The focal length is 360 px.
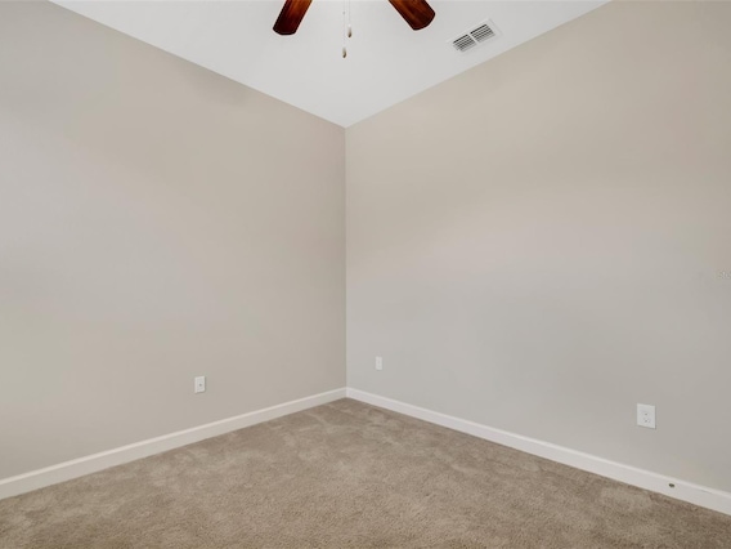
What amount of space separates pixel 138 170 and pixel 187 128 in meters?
0.46

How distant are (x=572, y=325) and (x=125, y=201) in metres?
2.77

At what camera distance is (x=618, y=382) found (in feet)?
6.56

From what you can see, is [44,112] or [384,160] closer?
[44,112]

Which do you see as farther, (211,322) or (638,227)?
(211,322)

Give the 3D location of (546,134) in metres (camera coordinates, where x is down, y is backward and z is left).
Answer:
(-0.86, -2.28, -1.11)

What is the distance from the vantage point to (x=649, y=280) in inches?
75.9

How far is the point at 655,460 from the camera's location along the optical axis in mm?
1894

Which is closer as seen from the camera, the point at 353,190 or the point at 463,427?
the point at 463,427

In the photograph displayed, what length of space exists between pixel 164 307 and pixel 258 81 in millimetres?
1792

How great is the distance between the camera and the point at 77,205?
78.0 inches

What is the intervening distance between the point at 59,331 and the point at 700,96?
3.48m

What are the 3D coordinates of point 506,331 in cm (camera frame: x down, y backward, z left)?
(38, -242, -92)

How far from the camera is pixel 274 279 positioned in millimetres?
2921

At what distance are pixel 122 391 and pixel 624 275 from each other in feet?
9.63

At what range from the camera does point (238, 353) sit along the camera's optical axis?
2678 mm

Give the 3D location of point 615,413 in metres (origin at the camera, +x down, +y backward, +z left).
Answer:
(0.74, -2.01, -1.34)

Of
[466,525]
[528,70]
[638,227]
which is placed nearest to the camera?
[466,525]

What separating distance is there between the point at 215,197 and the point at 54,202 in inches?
36.1

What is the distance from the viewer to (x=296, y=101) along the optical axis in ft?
9.90

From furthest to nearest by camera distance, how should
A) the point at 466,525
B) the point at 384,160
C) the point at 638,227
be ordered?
the point at 384,160
the point at 638,227
the point at 466,525

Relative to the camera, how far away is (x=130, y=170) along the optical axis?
2.17 meters

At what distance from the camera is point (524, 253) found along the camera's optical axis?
236cm
